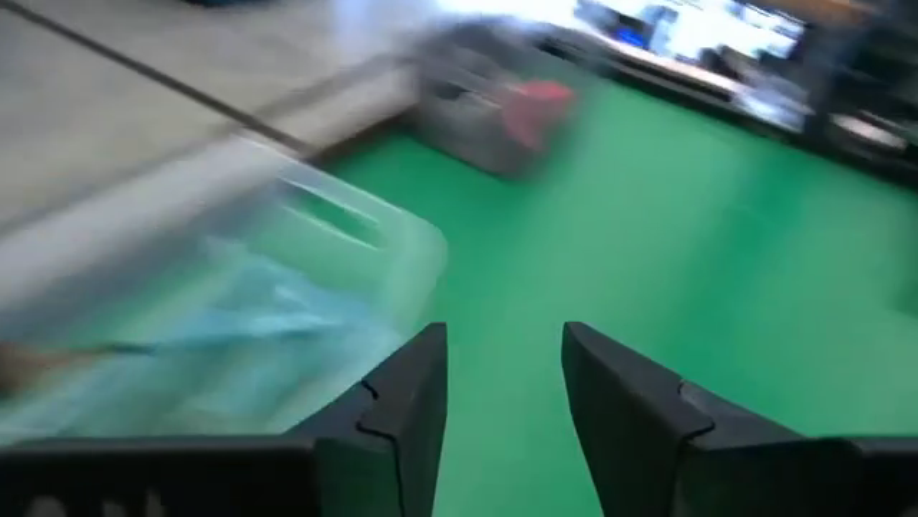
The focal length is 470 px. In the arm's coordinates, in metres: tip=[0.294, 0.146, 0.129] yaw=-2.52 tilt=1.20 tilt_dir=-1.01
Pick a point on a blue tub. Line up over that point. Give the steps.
Blue tub: pixel (309, 323)
Going straight down, the gripper lands: below the image
Offset right in the image: about -0.080 m
Offset up in the image: about 0.104 m
Image right, in the arm's axes = (cos(yaw), sin(yaw)) = (cos(-2.52), sin(-2.52)) = (-0.813, -0.582)
Image up, in the arm's axes = (-sin(yaw), cos(yaw)) = (0.582, -0.813)
Move = offset right * image right + offset up * image up = -0.080 * (-0.813, -0.582) + 0.104 * (0.582, -0.813) = (0.126, -0.038) m
New position = tip + move = (0.294, 0.146) + (0.126, -0.038) = (0.420, 0.108) m
Distance to move = sqrt(0.126^2 + (-0.038)^2) = 0.132 m
Lined up to begin with (within 0.02 m)? 0.132 >= 0.02, so no
